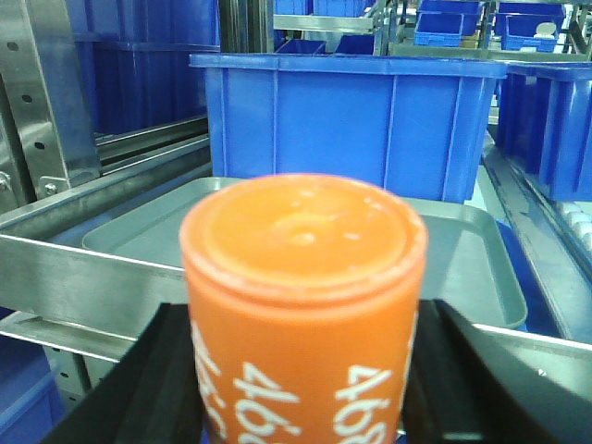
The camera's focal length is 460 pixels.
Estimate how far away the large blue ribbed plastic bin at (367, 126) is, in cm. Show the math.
Real size: about 32.7 cm
Endpoints: (209, 120), (485, 131)
Size in the image = sqrt((485 - 209)^2 + (131 - 120)^2) = 276 px
Distance from the camera = focal length * real size / size in the image = 460 * 32.7 / 276 = 54.5 cm
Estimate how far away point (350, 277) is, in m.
0.07
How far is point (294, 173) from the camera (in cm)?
57.9
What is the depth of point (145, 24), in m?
0.86
